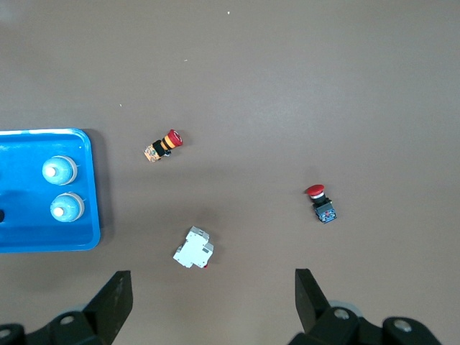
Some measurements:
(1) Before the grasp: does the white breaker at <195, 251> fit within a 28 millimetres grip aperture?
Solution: No
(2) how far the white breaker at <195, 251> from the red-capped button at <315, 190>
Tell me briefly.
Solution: The distance is about 283 millimetres.
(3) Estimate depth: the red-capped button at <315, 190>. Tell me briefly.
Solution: Estimated at 576 millimetres.
